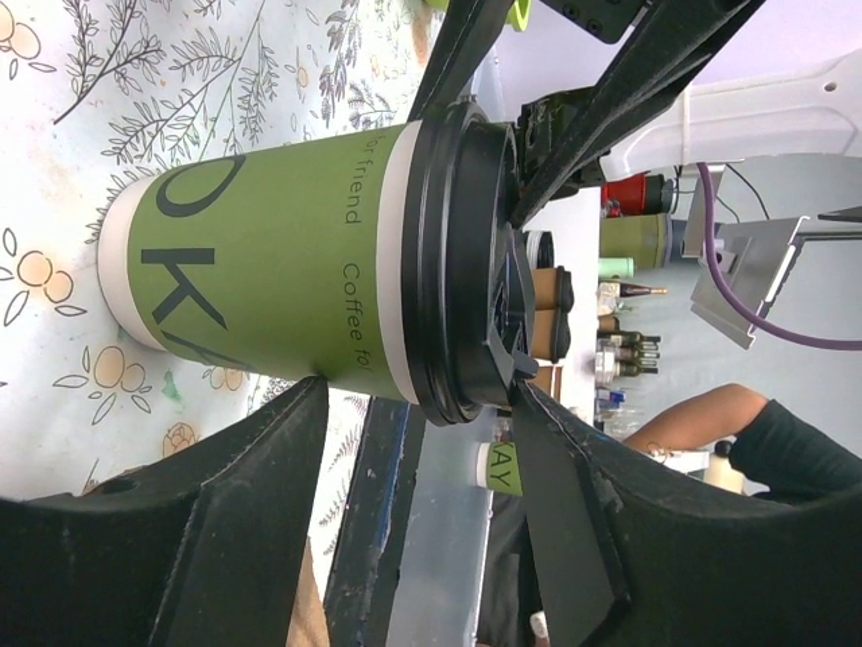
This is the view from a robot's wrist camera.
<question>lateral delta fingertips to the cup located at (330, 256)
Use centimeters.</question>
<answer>Left by 2.0 centimeters.</answer>
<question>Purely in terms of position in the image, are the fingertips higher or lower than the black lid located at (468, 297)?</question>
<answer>Lower.</answer>
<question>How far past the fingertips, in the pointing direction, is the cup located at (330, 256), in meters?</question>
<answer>~0.011 meters.</answer>
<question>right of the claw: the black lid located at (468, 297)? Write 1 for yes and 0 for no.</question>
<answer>1</answer>
